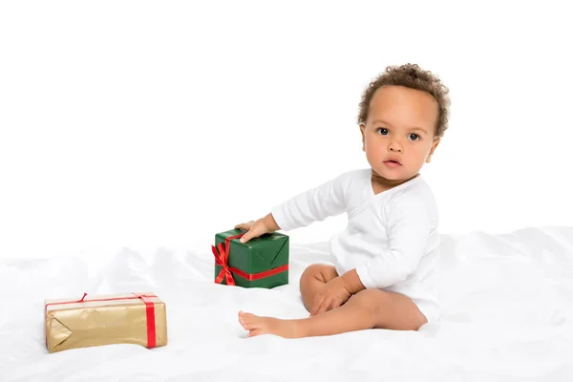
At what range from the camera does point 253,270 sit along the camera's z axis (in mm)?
2385

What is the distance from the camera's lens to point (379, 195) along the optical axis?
221 centimetres

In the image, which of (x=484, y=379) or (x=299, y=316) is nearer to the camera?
(x=484, y=379)

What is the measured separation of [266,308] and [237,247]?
29cm

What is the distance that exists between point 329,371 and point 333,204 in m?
0.86

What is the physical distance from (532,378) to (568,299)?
730 mm

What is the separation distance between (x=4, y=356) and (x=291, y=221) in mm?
1095

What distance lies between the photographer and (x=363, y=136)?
2297 millimetres

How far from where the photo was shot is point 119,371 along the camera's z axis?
165cm

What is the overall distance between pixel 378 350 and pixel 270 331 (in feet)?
1.01

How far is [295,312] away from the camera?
222 centimetres

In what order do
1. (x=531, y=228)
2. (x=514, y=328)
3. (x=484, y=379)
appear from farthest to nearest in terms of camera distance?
(x=531, y=228) → (x=514, y=328) → (x=484, y=379)

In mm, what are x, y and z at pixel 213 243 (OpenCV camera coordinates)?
(-327, 233, 3051)

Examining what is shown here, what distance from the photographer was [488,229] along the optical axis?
3.43 m

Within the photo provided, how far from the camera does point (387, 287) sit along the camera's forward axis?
2156 mm

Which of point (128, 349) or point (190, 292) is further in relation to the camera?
point (190, 292)

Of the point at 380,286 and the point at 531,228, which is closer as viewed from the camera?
the point at 380,286

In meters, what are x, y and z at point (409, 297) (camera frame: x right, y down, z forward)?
(0.39, 0.34, 2.14)

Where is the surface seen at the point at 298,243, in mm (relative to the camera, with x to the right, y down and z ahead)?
(54, 235, 3076)

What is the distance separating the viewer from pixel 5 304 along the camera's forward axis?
85.1 inches

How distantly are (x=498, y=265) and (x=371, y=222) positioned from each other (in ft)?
2.42

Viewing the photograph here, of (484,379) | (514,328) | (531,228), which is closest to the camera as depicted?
(484,379)

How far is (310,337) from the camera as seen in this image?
189 cm
